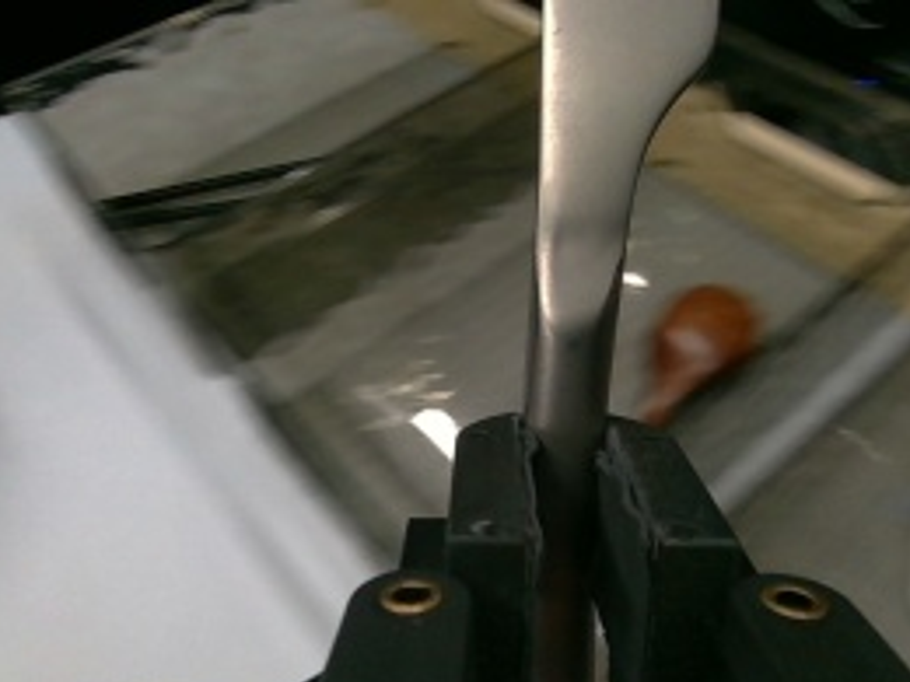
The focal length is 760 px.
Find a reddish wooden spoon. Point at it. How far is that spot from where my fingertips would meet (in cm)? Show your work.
Where the fingertips would meet: pixel (542, 464), depth ~ 11.2 cm
Reddish wooden spoon: pixel (708, 334), depth ~ 31.2 cm
Ahead = object depth - fingertip depth = 31.2 - 11.2 = 20.0 cm
Right of the fingertips ~ 8.4 cm
Down from the fingertips ~ -4.2 cm
Total distance = sqrt(ahead**2 + right**2 + down**2) = sqrt(20.0**2 + 8.4**2 + (-4.2)**2) = 22.1 cm
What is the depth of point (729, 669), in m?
0.066
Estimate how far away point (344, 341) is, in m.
0.343
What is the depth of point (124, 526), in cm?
29.7
